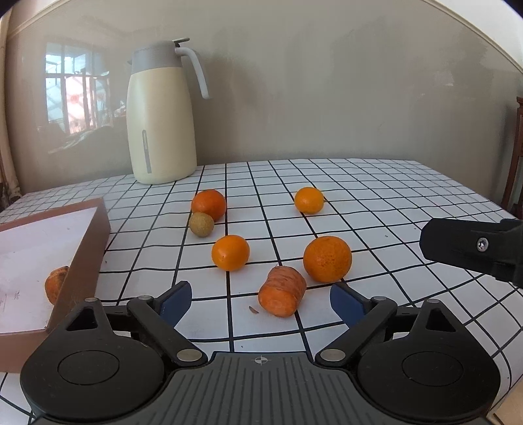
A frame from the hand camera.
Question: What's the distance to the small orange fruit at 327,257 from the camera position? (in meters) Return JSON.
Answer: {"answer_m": 0.179}

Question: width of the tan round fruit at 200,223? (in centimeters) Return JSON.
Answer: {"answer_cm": 2.7}

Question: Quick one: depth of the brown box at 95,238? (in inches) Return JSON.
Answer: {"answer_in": 8.1}

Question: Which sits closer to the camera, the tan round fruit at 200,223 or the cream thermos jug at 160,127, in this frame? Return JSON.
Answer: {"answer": "tan round fruit"}

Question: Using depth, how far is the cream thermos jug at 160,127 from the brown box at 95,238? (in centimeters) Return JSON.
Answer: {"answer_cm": 24.8}

